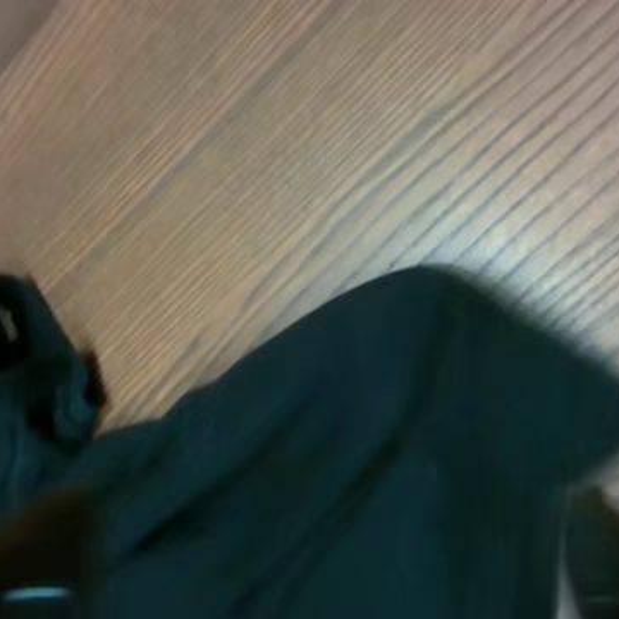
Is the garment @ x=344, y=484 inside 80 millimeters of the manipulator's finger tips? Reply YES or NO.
NO

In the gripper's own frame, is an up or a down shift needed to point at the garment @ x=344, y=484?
down

